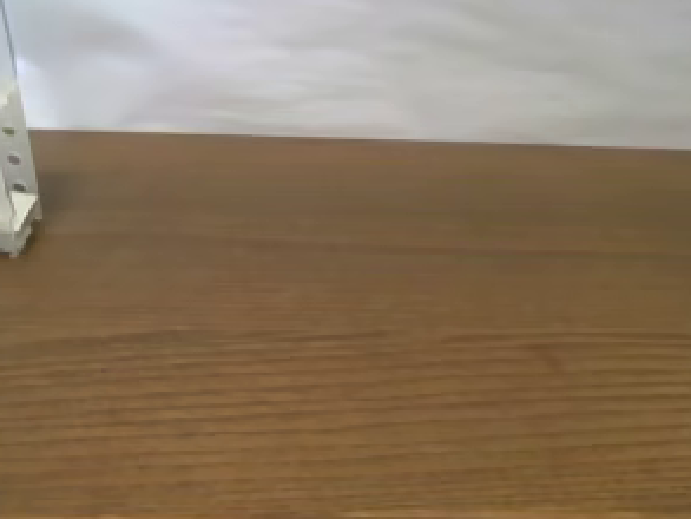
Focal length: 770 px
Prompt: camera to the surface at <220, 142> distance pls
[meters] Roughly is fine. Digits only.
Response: 0.61

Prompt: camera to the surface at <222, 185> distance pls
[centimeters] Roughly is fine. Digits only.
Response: 54

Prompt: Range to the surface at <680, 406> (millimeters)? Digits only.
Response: 372

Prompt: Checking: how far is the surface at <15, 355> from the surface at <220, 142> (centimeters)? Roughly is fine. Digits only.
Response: 27

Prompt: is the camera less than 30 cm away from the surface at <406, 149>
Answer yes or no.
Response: No.

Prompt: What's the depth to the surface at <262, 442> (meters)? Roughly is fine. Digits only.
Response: 0.34

